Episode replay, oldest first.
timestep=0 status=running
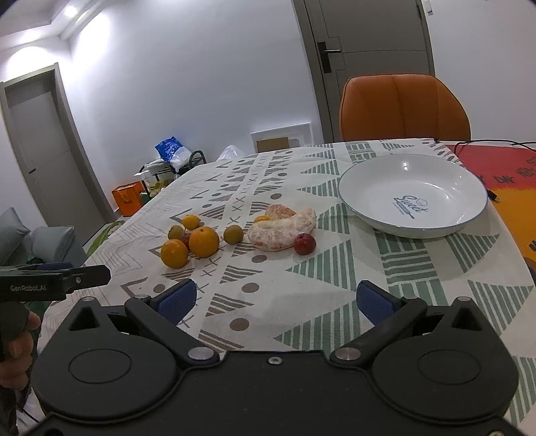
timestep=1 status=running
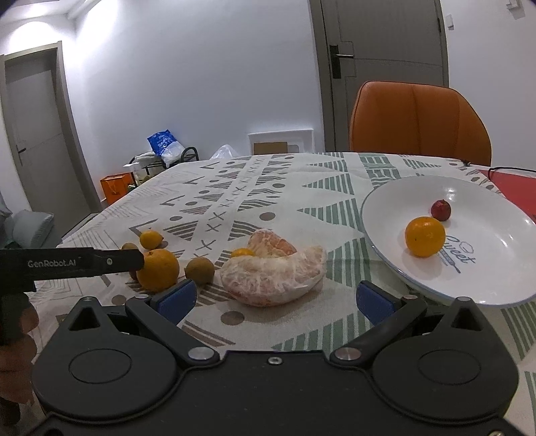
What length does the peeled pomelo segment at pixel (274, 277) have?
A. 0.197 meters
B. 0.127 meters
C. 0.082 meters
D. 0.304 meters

C

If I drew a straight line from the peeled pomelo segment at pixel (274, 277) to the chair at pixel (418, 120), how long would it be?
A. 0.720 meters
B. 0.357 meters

A

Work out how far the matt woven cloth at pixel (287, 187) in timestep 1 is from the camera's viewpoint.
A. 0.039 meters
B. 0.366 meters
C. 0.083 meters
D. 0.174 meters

B

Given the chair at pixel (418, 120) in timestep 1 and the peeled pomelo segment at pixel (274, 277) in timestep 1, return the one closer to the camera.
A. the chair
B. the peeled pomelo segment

B

